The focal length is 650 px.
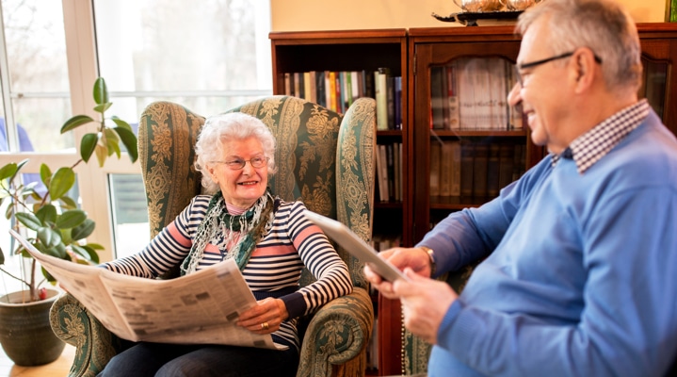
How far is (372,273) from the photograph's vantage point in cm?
123

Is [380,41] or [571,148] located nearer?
[571,148]

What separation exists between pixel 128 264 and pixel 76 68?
5.12ft

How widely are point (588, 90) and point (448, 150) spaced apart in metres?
1.38

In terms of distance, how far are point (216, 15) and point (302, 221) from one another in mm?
1512

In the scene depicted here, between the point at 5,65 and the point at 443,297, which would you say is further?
the point at 5,65

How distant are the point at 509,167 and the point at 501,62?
1.25 feet

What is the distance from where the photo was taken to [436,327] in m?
0.99

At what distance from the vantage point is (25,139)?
3.13 metres

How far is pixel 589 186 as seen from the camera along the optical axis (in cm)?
97

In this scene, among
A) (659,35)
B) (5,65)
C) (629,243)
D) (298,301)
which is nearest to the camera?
(629,243)

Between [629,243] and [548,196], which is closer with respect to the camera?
[629,243]

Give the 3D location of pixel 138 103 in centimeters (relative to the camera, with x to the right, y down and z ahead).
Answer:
(-93, -40, 301)

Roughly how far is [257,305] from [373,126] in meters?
0.65

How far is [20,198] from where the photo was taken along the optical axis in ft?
10.2

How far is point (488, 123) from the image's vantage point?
7.70ft

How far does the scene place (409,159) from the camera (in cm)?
233

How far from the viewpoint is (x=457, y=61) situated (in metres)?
2.26

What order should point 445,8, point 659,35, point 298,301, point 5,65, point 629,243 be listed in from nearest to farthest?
point 629,243, point 298,301, point 659,35, point 445,8, point 5,65

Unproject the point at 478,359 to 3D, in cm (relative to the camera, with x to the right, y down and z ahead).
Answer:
(21, 25, 96)

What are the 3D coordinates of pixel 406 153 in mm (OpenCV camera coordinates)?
(244, -127, 2330)

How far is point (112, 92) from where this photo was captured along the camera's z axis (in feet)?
9.90

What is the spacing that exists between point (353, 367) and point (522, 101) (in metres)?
0.78
